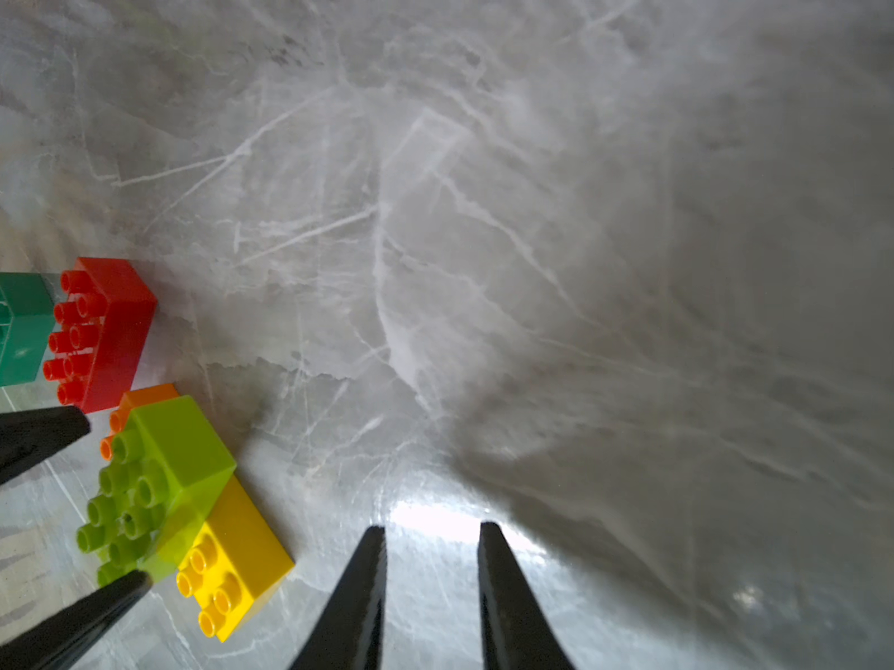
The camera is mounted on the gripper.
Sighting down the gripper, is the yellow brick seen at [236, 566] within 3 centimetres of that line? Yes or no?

no

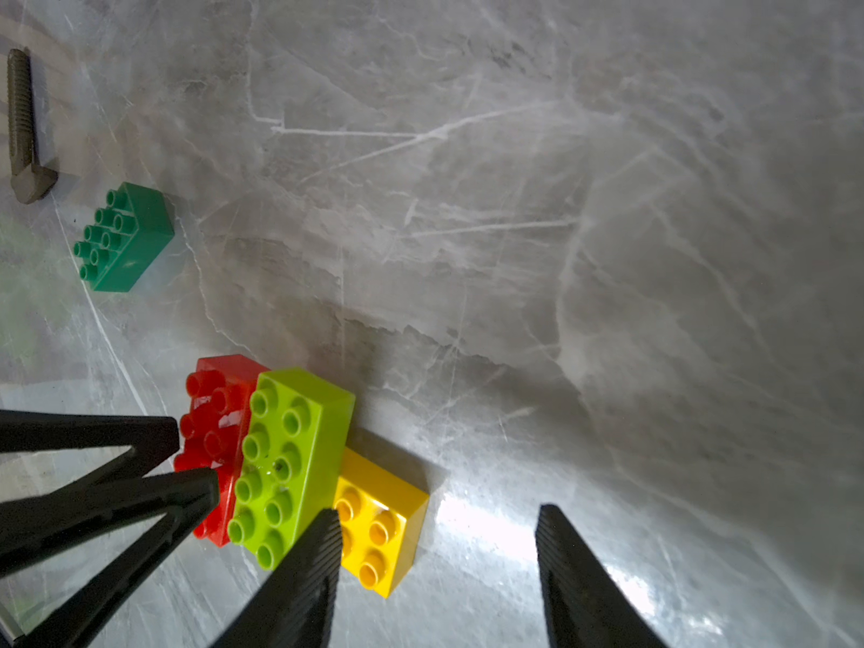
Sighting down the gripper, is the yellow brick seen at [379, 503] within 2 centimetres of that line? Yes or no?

no

